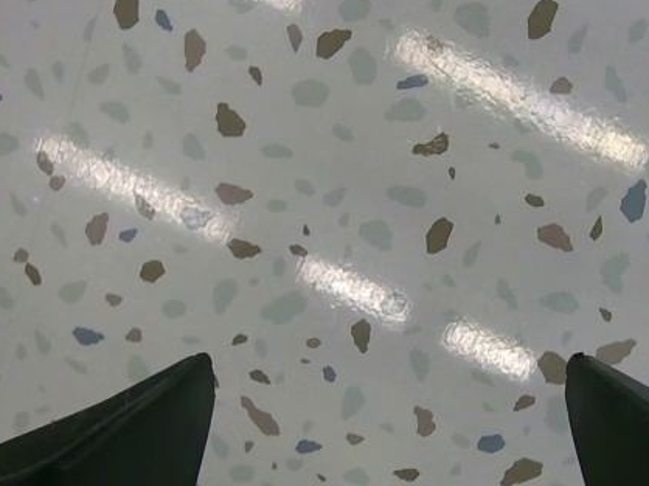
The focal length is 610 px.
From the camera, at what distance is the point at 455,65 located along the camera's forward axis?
1.023ft

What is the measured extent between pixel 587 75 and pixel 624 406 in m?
0.23

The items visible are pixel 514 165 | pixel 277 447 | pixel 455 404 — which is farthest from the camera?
pixel 277 447

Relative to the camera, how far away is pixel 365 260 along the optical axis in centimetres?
33.7

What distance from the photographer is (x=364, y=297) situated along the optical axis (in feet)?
1.12

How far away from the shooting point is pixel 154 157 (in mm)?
353

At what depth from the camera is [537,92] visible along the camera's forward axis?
305 millimetres

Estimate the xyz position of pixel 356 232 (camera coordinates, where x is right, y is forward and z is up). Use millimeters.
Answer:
(18, 335, 6)

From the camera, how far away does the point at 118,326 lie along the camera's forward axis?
37.5cm

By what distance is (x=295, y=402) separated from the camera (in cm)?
35.9

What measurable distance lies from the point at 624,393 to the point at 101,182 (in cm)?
31.8

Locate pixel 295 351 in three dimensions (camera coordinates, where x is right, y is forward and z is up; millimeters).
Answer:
(-16, 354, -63)

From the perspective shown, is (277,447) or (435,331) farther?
(277,447)

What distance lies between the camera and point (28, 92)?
363 mm

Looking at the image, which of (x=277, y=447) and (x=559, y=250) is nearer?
(x=559, y=250)

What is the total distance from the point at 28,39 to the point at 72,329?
0.16 meters

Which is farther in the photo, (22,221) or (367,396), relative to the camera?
(22,221)

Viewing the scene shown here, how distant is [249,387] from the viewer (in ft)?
1.19

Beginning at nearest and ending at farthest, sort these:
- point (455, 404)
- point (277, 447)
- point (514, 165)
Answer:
1. point (514, 165)
2. point (455, 404)
3. point (277, 447)

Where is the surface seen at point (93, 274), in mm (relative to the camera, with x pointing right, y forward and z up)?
(-134, 373, -19)

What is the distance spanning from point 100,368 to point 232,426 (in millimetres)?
88

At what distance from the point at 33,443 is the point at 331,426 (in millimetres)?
278

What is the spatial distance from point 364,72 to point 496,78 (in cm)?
6.7
